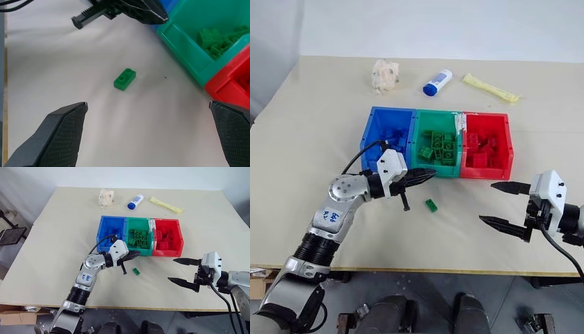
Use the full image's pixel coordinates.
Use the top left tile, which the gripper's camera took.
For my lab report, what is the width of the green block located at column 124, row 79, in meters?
0.018 m, roughly.
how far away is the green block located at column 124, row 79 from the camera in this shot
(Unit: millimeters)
234 mm, roughly.
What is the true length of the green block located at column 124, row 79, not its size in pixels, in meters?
Around 0.032 m long.
